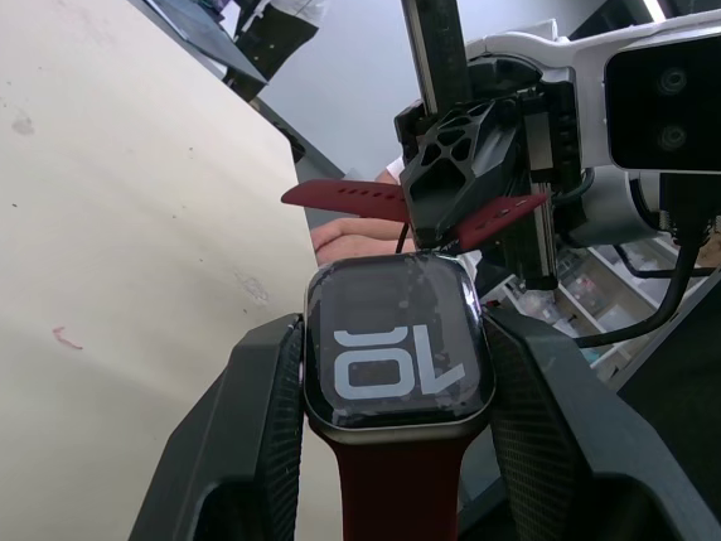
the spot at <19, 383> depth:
0.138 meters
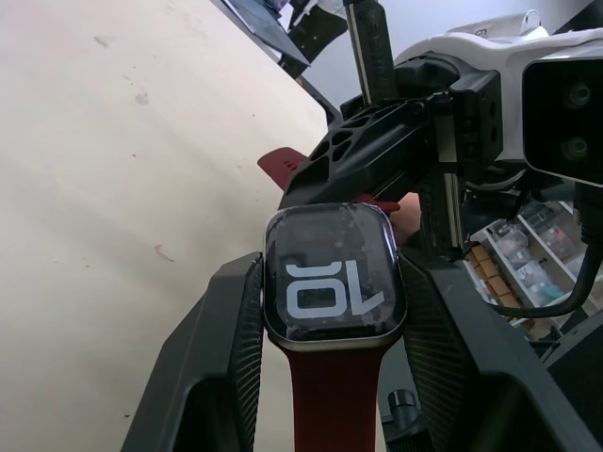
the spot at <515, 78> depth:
0.133 meters
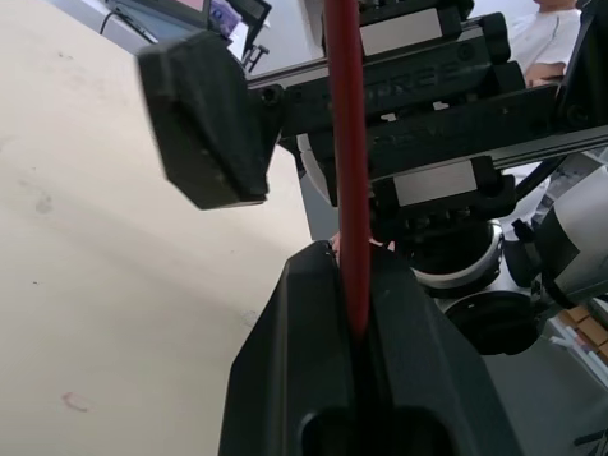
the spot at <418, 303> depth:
0.068 meters
